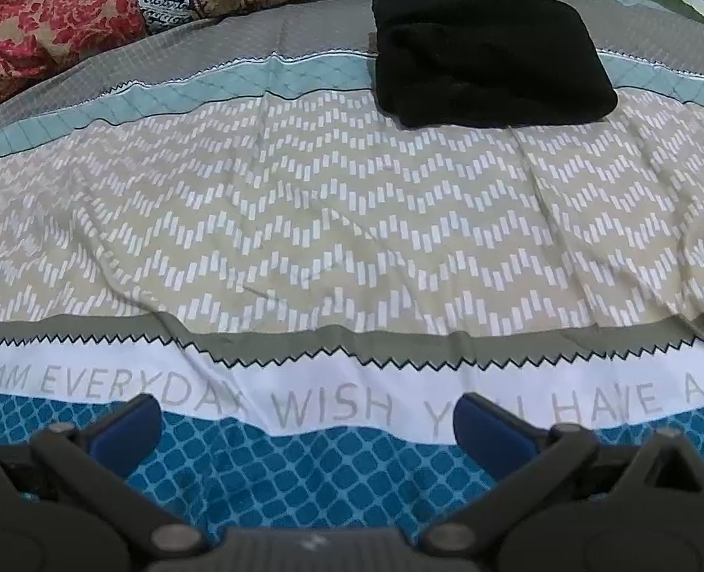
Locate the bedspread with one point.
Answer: (302, 211)
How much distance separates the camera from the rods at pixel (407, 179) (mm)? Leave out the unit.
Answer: not in the image
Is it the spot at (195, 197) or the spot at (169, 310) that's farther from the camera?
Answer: spot at (195, 197)
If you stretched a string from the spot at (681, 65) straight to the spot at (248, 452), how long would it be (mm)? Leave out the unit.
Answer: 626
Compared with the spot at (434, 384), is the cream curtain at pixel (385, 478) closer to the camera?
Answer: not visible
